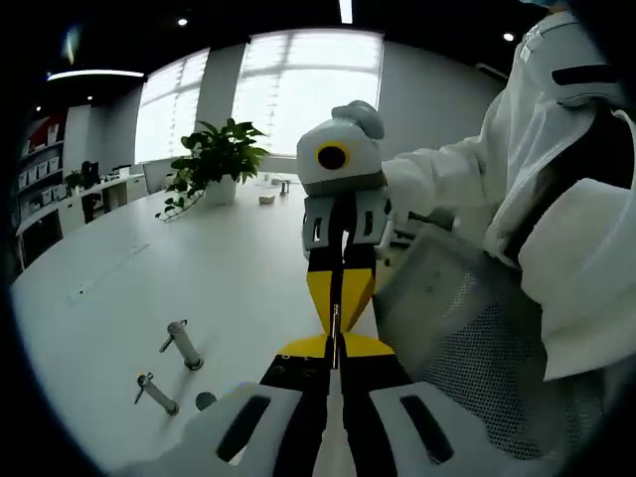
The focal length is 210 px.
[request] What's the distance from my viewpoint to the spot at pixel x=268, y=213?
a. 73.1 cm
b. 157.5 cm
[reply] a
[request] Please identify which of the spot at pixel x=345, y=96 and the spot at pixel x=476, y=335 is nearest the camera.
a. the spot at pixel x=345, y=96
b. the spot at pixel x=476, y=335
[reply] b
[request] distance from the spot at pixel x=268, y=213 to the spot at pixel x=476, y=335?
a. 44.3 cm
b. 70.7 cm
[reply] b
